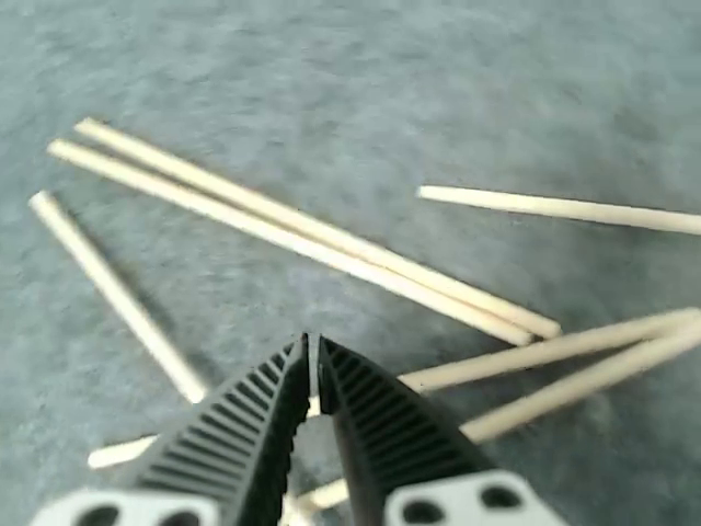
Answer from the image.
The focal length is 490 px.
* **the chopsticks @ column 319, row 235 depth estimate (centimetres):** 17
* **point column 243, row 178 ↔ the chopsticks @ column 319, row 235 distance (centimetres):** 4
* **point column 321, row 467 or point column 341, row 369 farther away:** point column 321, row 467
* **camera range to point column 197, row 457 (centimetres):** 9
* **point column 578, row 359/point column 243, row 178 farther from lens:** point column 243, row 178
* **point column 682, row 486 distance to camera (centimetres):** 13
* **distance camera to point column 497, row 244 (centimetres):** 16
